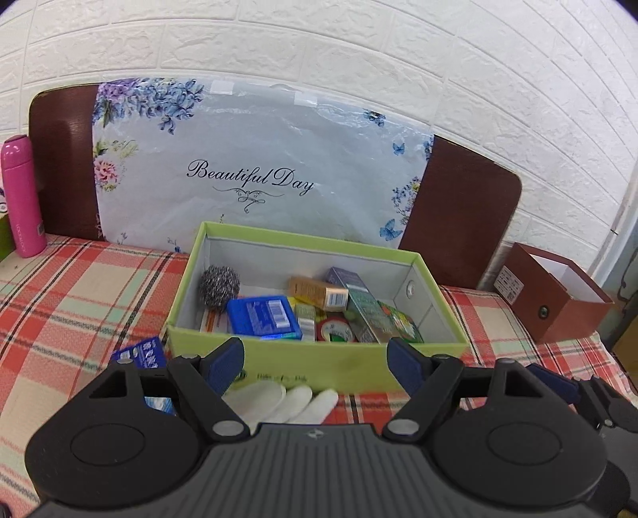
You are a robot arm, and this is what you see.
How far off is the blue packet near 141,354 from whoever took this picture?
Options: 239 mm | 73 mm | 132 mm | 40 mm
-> 239 mm
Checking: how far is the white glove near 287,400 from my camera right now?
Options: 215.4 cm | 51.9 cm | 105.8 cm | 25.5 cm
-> 25.5 cm
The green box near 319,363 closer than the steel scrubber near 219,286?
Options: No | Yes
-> Yes
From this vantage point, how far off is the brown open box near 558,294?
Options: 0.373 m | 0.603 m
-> 0.373 m
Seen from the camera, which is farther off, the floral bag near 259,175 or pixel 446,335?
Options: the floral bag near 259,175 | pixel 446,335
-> the floral bag near 259,175
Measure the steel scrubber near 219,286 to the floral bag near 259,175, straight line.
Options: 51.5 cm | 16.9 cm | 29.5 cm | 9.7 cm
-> 16.9 cm
